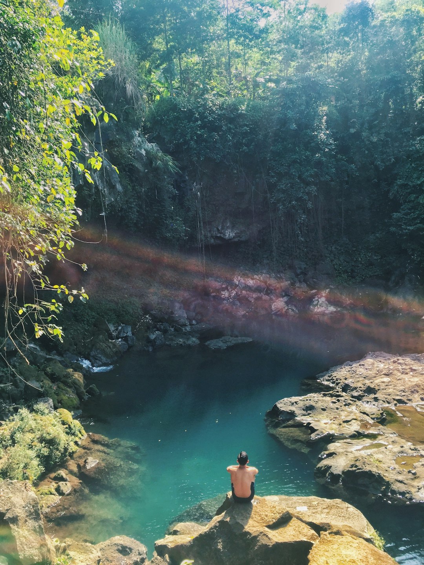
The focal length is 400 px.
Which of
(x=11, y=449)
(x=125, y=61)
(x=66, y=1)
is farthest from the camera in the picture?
(x=66, y=1)

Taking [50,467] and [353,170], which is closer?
[50,467]

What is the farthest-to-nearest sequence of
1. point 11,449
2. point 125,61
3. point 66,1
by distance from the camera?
point 66,1
point 125,61
point 11,449

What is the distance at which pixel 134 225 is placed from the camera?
794 inches

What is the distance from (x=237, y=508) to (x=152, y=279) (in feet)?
54.7

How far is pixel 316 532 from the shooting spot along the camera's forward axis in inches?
179

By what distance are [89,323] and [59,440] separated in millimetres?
8987

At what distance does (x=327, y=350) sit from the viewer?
51.2 ft

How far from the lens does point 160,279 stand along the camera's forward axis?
21.1 metres

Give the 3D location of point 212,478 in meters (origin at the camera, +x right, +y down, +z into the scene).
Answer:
(0.00, 3.62, 7.43)

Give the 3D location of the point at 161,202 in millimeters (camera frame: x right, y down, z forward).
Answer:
(-2600, -4086, 20547)

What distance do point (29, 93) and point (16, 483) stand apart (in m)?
4.60

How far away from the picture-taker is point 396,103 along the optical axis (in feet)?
70.9

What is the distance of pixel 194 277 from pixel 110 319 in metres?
6.00

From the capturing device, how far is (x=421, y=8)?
856 inches

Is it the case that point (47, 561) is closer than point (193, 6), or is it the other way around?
point (47, 561)

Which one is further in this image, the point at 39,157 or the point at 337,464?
the point at 337,464

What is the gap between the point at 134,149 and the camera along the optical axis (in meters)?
18.0

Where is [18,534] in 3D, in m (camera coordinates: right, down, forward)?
(-2.09, 2.72, 4.34)

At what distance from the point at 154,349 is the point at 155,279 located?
5.23 m

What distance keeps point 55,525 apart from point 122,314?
40.3ft

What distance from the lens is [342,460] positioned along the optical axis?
7.12 metres

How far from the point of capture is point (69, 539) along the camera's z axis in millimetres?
5629
